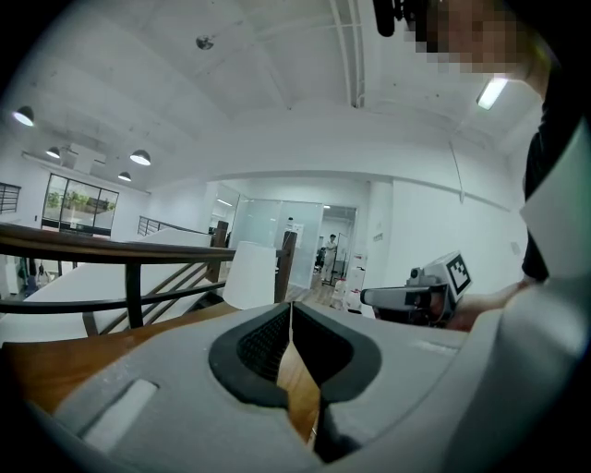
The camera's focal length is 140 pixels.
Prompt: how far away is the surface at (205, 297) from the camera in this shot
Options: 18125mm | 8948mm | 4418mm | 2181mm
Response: 2181mm

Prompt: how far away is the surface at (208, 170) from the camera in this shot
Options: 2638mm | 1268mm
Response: 2638mm

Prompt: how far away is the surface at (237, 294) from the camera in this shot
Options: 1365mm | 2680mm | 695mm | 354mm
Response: 354mm

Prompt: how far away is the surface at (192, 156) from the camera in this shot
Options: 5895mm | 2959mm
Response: 2959mm

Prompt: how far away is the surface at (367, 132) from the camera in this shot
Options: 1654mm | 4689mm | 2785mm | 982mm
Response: 1654mm

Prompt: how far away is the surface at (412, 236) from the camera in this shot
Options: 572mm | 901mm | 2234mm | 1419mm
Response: 1419mm

